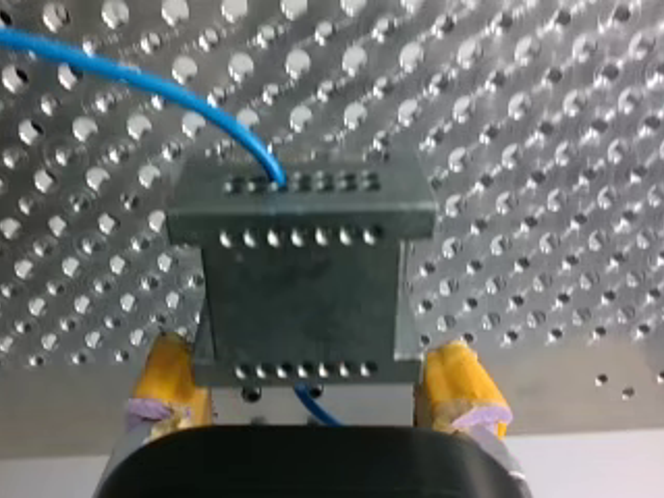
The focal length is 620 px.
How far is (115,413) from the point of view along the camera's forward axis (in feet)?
0.999

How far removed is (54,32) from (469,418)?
188 mm

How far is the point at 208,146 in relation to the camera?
0.236 m

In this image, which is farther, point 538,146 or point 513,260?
point 513,260

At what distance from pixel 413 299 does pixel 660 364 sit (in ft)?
0.415

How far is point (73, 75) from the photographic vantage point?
222 mm

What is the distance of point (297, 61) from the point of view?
0.221 metres

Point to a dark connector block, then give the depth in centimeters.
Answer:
(303, 281), 10.1 centimeters

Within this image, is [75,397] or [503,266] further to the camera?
[75,397]

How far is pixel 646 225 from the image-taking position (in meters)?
0.263

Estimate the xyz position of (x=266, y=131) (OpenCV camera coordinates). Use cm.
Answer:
(-2.5, -4.4, 23.4)

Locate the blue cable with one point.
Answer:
(123, 73)

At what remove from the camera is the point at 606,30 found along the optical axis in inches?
8.75

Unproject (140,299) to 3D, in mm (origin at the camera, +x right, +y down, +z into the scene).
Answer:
(-84, 22, 270)

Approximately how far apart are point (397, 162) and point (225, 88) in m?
0.133

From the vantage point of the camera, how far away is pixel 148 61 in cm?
21.9

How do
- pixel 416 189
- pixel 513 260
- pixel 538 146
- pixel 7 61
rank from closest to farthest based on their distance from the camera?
pixel 416 189 → pixel 7 61 → pixel 538 146 → pixel 513 260

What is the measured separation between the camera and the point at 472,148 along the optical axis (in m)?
0.242
